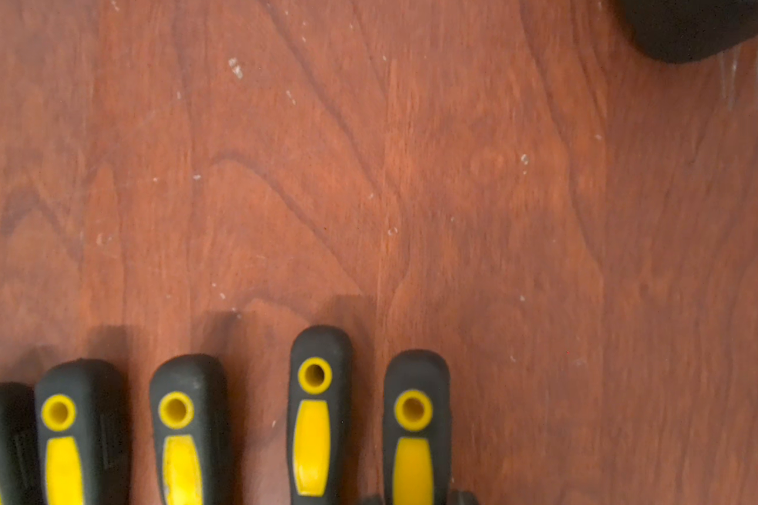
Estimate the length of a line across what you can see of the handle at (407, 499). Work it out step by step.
Real size ~ 1.4 cm
Opposite edges: (385, 499), (446, 499)
Size in the image = 446 - 385 = 61 px
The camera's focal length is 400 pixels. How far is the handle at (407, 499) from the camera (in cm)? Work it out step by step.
Distance = focal length * real size / size in the image = 400 * 1.4 / 61 = 9.2 cm
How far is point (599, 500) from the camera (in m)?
0.109
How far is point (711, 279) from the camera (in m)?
0.112
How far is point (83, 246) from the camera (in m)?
0.115
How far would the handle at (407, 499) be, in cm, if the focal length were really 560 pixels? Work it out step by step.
Distance = focal length * real size / size in the image = 560 * 1.4 / 61 = 12.9 cm
